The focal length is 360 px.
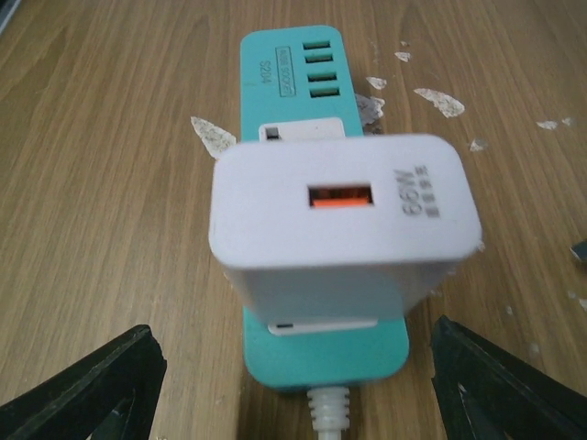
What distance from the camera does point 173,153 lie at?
0.591ft

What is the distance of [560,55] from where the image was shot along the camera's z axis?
200 millimetres

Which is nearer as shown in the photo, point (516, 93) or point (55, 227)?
point (55, 227)

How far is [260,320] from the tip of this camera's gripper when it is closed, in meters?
0.013

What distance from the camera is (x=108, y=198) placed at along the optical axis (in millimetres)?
169

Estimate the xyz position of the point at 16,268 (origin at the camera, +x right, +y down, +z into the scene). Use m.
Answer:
(-0.121, 0.020, 0.154)

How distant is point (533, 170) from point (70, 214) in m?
0.217

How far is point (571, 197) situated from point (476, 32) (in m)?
0.117

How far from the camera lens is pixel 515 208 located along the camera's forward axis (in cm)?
15.7

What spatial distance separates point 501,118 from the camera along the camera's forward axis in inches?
7.11

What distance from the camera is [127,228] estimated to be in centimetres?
16.1

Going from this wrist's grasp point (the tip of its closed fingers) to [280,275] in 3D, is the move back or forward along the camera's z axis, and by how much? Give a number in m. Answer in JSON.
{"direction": "back", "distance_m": 0.028}

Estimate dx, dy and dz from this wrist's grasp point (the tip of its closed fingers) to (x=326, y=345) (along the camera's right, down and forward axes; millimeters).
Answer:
(9, 3, 8)

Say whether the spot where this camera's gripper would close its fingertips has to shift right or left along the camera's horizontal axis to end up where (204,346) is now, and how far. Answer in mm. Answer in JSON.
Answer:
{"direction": "left", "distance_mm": 35}

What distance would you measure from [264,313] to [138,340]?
30mm

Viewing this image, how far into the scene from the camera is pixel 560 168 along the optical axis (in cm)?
16.5

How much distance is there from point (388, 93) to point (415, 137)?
0.130m

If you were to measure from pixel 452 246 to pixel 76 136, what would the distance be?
0.647 feet

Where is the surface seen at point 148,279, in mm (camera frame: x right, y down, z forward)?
(-61, 24, 149)

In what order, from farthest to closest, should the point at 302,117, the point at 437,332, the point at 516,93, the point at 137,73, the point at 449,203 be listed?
1. the point at 137,73
2. the point at 516,93
3. the point at 302,117
4. the point at 437,332
5. the point at 449,203

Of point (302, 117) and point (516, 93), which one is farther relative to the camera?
point (516, 93)

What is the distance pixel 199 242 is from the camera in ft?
0.512

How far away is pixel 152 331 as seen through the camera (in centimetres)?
13.9

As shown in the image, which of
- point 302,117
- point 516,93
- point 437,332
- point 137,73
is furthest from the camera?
point 137,73

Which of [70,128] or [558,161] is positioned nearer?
[558,161]

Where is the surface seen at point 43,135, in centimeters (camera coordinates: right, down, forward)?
(-13.5, -4.6, 19.0)

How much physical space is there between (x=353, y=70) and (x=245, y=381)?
0.169m
